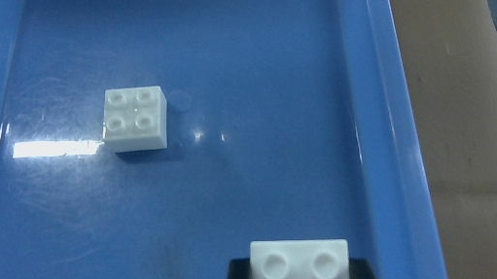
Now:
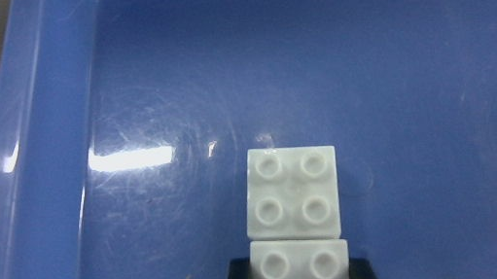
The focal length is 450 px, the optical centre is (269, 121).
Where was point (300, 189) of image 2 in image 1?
[137, 102]
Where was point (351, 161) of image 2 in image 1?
[182, 95]
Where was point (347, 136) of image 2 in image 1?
[183, 80]
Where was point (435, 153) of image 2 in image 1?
[235, 93]
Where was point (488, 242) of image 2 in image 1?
[254, 146]
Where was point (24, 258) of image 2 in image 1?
out of view
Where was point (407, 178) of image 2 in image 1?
[214, 107]
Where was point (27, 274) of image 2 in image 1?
out of view
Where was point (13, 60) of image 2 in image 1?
out of view
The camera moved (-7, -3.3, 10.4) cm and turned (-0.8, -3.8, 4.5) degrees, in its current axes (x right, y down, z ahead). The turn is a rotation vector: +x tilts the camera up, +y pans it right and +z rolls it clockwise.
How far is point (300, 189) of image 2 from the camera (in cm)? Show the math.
Same point in image 1: (137, 102)
Lens distortion: small
Without the rotation = (137, 102) rotated by (0.8, 3.8, -4.5) degrees = (167, 105)
Disparity in x = 167 − 300 = -133 px
Pixels from centre = 167 − 269 = -102 px
Depth = (focal length × move right − pixels from centre × move ahead) / disparity = (450 × (-7) − (-102) × 10.4) / (-133) = (-3150 − (-1060.8)) / (-133) = -2089.2 / (-133) = 15.7 cm
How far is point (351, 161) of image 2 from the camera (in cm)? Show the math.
Same point in image 1: (182, 95)
Lens distortion: small
Without the rotation = (182, 95) rotated by (0.8, 3.8, -4.5) degrees = (211, 95)
Disparity in x = 211 − 351 = -140 px
Pixels from centre = 211 − 269 = -58 px
Depth = (focal length × move right − pixels from centre × move ahead) / disparity = (450 × (-7) − (-58) × 10.4) / (-140) = (-3150 − (-603.2)) / (-140) = -2546.8 / (-140) = 18.2 cm
